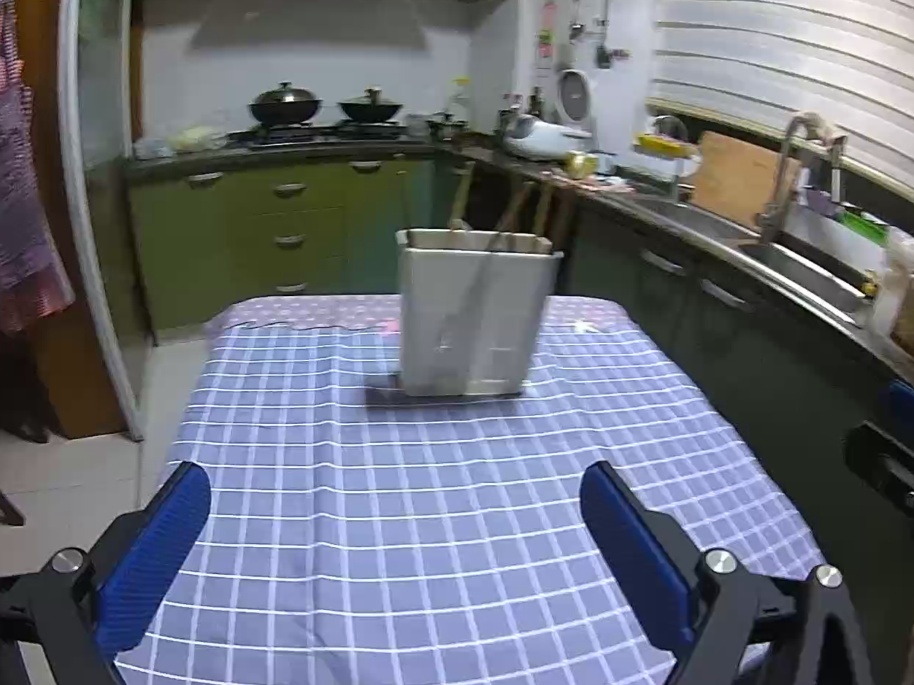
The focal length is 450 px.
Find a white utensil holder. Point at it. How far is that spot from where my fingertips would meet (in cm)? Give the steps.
Where the fingertips would meet: at (393, 459), depth ≈ 13.1 cm
White utensil holder: at (477, 316), depth ≈ 41.2 cm
Forward = object depth − fingertip depth = 41.2 − 13.1 = 28.1 cm
Right of the fingertips ≈ 7.7 cm
Down from the fingertips ≈ -5.9 cm
Total distance = √(forward² + right² + down²) = √(28.1² + 7.7² + (-5.9)²) = 29.7 cm
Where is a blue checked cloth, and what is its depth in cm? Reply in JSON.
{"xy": [436, 556], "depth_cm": 29.6}
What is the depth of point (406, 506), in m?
0.338
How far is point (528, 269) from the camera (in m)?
0.387
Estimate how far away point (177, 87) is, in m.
1.716
